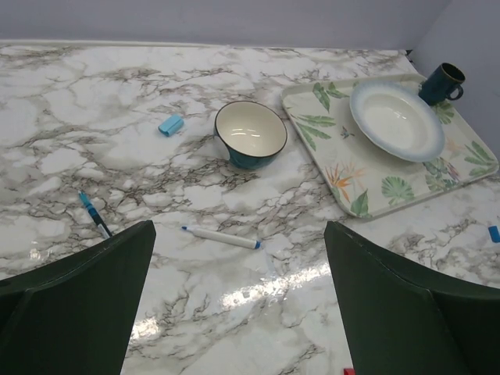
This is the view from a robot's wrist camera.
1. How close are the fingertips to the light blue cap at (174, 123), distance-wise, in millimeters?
392 mm
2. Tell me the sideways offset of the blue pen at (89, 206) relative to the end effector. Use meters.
left 0.209 m
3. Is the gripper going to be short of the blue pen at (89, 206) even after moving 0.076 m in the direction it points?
yes
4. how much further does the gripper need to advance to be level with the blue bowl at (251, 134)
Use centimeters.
31.9 cm
